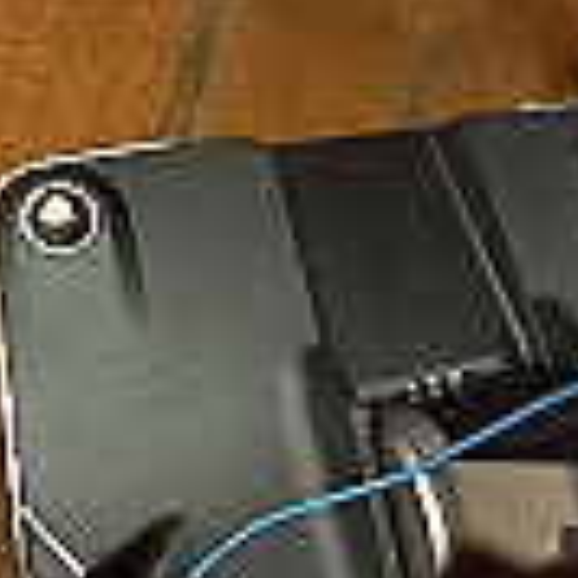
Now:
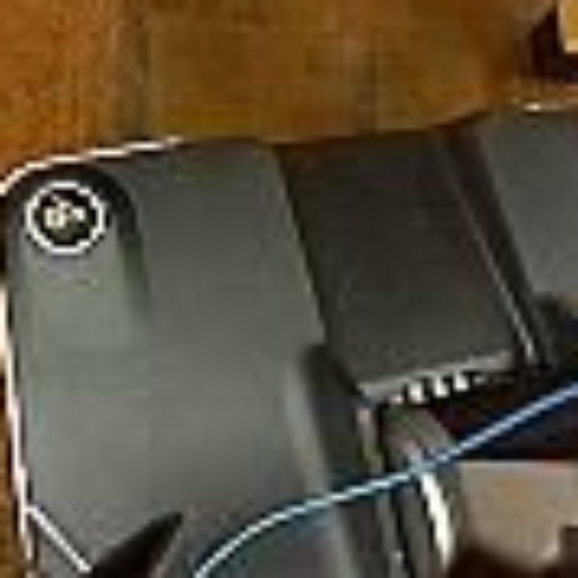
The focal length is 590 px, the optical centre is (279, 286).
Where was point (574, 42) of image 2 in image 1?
out of view
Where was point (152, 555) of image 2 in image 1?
on the gripper
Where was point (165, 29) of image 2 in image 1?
out of view
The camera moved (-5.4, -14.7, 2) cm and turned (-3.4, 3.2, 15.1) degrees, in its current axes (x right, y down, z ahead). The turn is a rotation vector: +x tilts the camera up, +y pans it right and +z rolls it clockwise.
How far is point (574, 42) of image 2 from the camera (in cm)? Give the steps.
Same point in image 1: out of view, so can't triangulate
Depth by eye ≈ 85.2 cm
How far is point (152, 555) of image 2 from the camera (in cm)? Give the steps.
Same point in image 1: it moves with the camera, so can't triangulate
Depth by eye ≈ 10.8 cm
